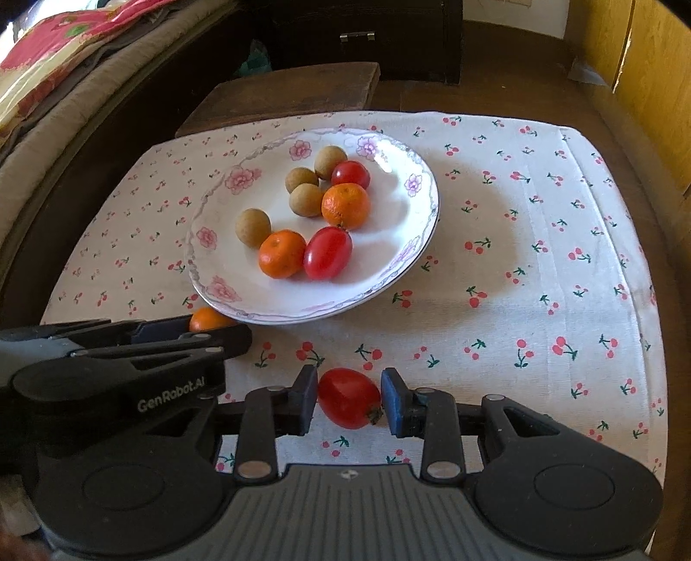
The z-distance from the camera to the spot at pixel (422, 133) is 27.6 cm.
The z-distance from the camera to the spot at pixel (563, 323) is 17.2 cm.
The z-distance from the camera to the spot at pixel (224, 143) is 32.9 cm.
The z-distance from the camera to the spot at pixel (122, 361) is 9.1 cm.
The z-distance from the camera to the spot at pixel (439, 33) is 59.3 cm.
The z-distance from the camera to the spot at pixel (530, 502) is 4.3 cm.
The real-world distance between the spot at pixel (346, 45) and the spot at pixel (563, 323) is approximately 86.7 cm.
